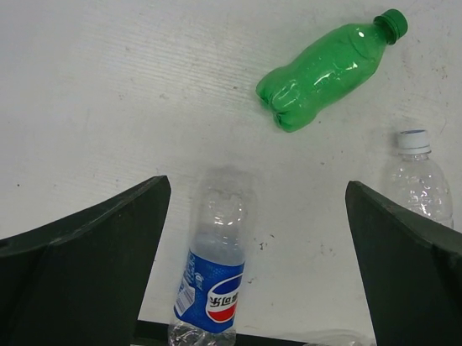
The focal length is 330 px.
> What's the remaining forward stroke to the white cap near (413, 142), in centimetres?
About 14.2 centimetres
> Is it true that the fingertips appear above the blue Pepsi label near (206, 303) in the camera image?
Yes
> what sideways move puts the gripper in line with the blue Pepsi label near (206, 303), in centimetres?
5.2 centimetres left
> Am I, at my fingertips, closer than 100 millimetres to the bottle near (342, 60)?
No
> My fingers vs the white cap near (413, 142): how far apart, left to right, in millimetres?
155 millimetres right
